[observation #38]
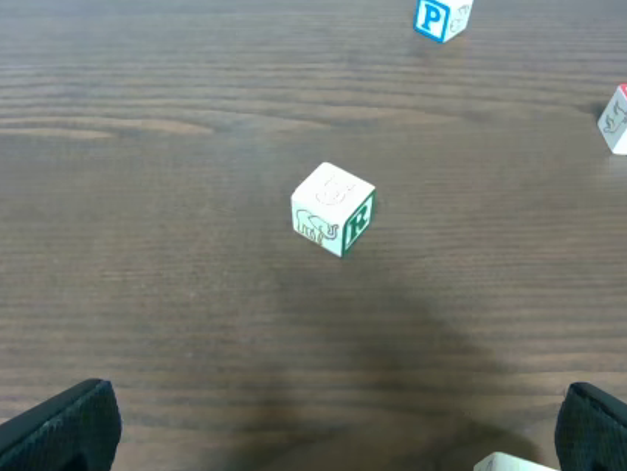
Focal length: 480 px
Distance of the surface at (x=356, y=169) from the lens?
0.279 m

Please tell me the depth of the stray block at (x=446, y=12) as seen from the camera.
0.339 m

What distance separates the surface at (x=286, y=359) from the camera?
0.211 m

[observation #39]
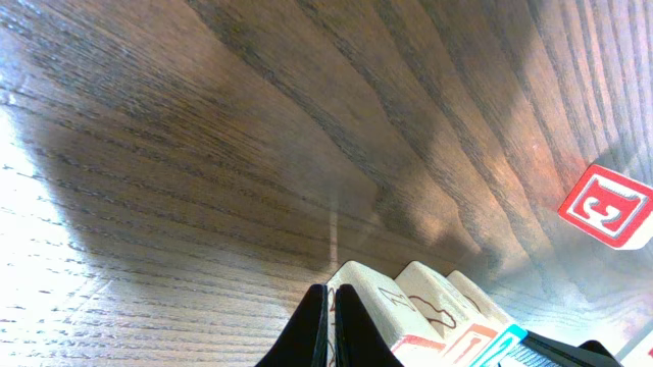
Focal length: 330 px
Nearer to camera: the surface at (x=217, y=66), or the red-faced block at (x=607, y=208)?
the surface at (x=217, y=66)

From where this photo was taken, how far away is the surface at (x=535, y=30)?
0.094 m

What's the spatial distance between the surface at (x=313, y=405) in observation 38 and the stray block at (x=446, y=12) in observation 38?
0.286 m

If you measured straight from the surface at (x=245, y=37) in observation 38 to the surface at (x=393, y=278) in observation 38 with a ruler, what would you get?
0.229 m

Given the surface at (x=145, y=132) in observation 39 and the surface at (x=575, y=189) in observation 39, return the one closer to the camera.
the surface at (x=145, y=132) in observation 39

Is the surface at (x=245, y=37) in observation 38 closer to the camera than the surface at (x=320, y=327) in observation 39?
no

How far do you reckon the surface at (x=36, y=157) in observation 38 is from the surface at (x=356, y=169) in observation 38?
0.188 m

